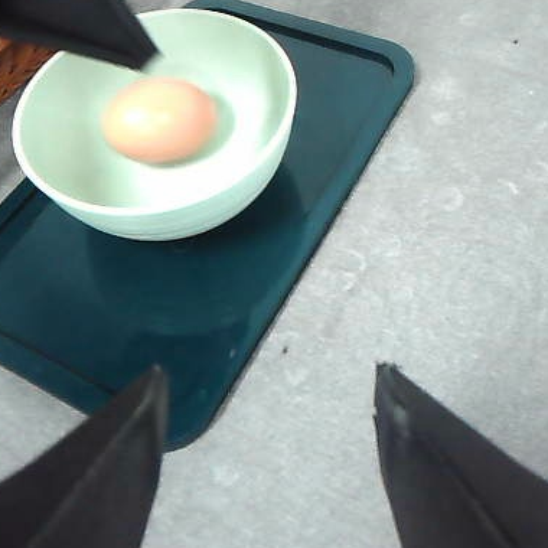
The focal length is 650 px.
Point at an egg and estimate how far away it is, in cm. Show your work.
Pixel: (160, 118)
Edges: (101, 121), (217, 121)
Span in the image = 217 - 101 = 116 px
Actual span: about 6.0 cm
Distance from the camera = focal length * actual span / span in the image = 650 * 6.0 / 116 = 33.6 cm
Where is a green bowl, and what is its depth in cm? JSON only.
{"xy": [260, 78], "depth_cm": 33.1}
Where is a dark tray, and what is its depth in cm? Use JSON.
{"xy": [71, 305], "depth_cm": 31.6}
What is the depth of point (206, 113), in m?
0.34
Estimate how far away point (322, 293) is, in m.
0.31
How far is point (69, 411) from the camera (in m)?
0.29
